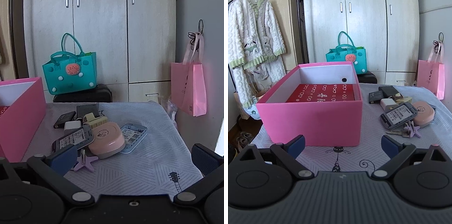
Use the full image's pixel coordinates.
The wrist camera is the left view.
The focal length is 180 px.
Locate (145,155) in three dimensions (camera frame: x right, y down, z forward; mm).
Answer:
(64, 84, 334)

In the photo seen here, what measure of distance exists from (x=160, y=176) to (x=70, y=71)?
851 millimetres

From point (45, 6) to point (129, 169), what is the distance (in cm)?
114.6

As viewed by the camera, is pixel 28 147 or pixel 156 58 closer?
pixel 28 147

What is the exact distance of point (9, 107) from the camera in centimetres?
29.2

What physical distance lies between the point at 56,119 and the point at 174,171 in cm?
34.2

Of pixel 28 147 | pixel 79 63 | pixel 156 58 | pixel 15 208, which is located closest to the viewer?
pixel 15 208

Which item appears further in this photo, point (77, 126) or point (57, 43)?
point (57, 43)

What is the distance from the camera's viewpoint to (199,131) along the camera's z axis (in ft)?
3.040

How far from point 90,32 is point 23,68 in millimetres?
575

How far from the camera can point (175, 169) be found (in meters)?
0.290

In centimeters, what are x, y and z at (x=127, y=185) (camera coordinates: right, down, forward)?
(2.2, 11.9, 26.6)

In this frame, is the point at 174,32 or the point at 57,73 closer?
the point at 57,73

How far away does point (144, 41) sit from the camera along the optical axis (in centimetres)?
114.4

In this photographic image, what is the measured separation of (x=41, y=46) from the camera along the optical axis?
3.564 ft

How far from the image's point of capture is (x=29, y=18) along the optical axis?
987 mm

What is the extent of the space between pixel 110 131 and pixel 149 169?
0.109 meters

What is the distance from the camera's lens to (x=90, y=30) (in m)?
1.078

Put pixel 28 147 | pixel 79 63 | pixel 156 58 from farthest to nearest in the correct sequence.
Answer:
pixel 156 58, pixel 79 63, pixel 28 147

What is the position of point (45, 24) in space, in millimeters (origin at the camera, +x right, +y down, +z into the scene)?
(-461, -572, 1024)

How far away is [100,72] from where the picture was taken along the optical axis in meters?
1.211

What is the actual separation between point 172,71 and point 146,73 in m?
0.247

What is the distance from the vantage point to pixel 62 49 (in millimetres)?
1106
